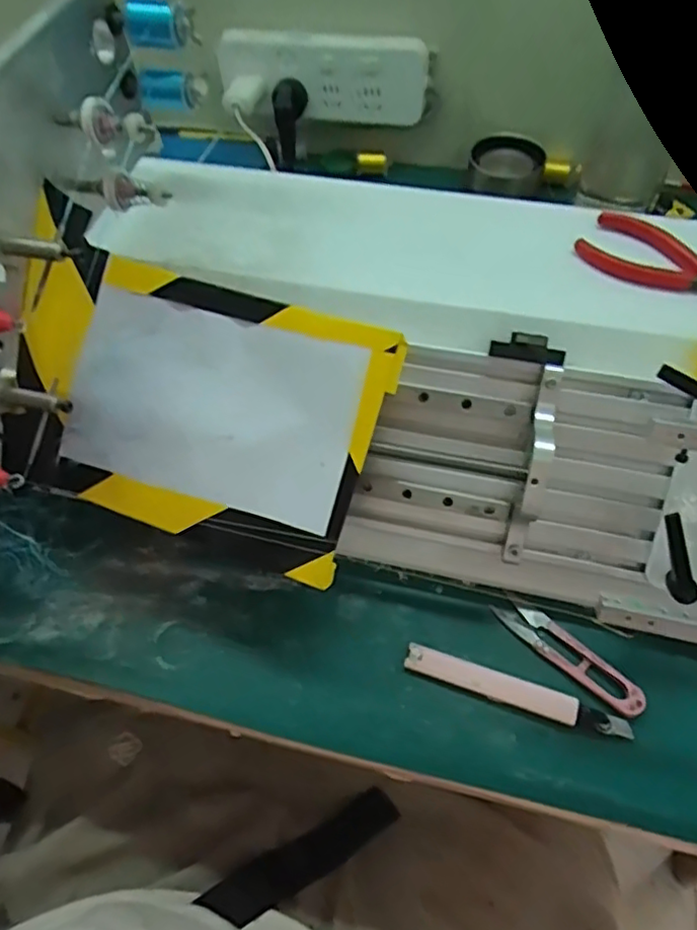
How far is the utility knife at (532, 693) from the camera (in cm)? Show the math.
Edges: (406, 656), (632, 732)
Physical size across the line of sight ≈ 14.2 cm
Apparent size = √((632 - 406)² + (732 - 656)²) = 238 px
Focal length ≈ 630 px
Distance = focal length · physical size / apparent size = 630 · 14.2 / 238 = 37.6 cm
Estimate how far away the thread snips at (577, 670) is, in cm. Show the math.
Edges: (492, 607), (636, 717)
Physical size across the line of sight ≈ 11.3 cm
Apparent size = √((636 - 492)² + (717 - 607)²) = 181 px
Distance = focal length · physical size / apparent size = 630 · 11.3 / 181 = 39.3 cm
